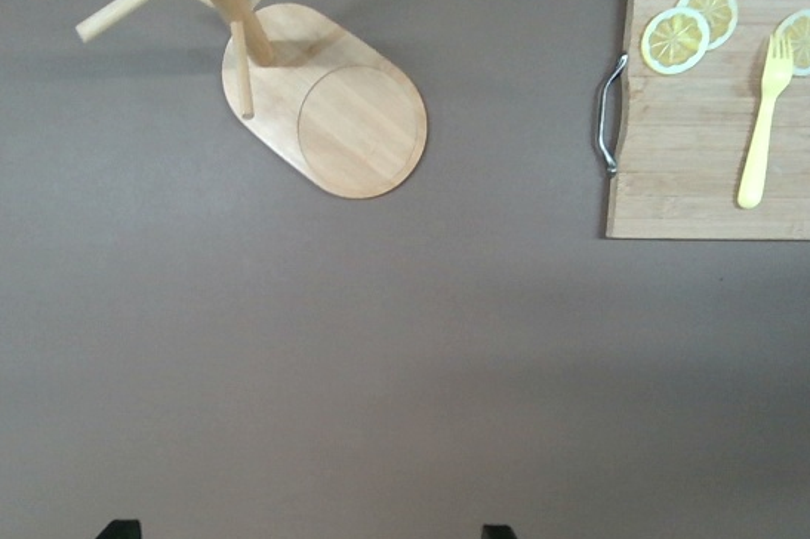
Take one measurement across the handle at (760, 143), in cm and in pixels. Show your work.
Physical size ~ 10.1 cm
Edges: (747, 207), (769, 100)
Size in pixels = sqrt((769 - 747)**2 + (207 - 100)**2) = 109 px
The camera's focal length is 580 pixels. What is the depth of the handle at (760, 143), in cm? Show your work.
Depth = focal length * physical size / size in pixels = 580 * 10.1 / 109 = 53.7 cm
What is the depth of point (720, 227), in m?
0.58
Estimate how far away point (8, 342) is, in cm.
63.1
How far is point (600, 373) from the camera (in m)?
0.63
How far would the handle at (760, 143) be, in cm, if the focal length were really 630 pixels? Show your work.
Depth = focal length * physical size / size in pixels = 630 * 10.1 / 109 = 58.4 cm
